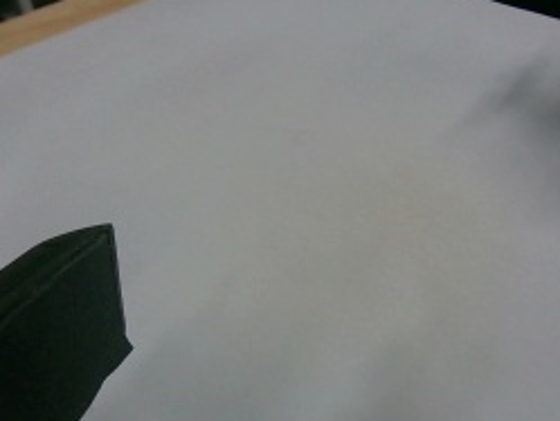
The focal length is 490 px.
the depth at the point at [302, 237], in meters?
The point at [302, 237] sits about 0.278 meters away.
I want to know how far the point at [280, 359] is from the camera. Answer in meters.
The depth is 0.224 meters.
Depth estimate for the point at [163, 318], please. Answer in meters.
I'd estimate 0.238 meters.
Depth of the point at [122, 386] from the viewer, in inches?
Close to 8.4 inches.
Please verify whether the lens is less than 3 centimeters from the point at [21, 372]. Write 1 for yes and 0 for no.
0
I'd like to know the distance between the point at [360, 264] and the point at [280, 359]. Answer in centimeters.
The distance is about 7.1 centimeters.
